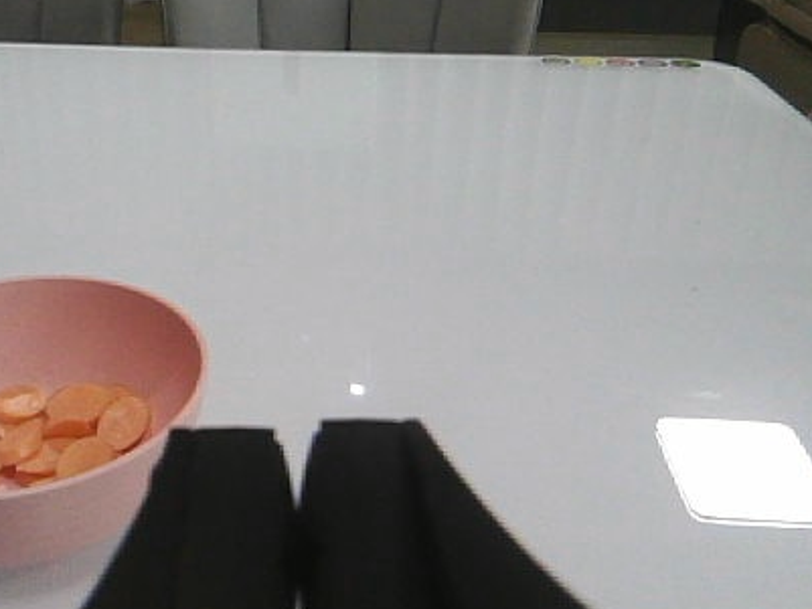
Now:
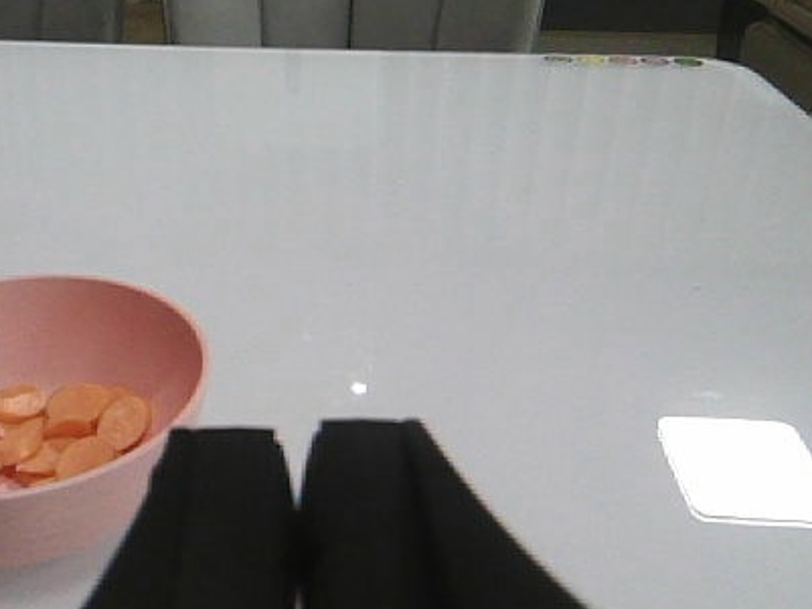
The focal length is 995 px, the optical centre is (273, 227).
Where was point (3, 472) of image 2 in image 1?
[2, 472]
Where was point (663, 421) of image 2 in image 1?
[661, 422]
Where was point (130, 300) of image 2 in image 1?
[130, 301]
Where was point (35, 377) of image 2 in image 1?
[35, 378]
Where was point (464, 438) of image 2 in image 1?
[463, 438]
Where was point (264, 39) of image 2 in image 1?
[262, 41]
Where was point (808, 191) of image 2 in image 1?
[806, 192]
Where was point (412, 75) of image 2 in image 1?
[410, 77]
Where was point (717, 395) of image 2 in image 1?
[715, 396]
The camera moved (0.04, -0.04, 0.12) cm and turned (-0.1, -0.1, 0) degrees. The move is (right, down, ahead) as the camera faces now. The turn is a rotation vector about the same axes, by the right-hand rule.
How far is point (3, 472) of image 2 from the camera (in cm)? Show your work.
Same point in image 1: (2, 472)
Lens distortion: small
Corrected for the turn = (2, 472) rotated by (0.1, 0.1, 0) degrees = (4, 470)
Parallax in y = 470 - 472 = -2 px, too small to triangulate
Depth by eye ~ 37.8 cm
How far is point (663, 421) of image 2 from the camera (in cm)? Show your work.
Same point in image 1: (661, 422)
Lens distortion: small
Corrected for the turn = (661, 422) rotated by (0.1, 0.1, 0) degrees = (663, 420)
Parallax in y = 420 - 421 = -1 px, too small to triangulate
Depth by eye ~ 42.5 cm
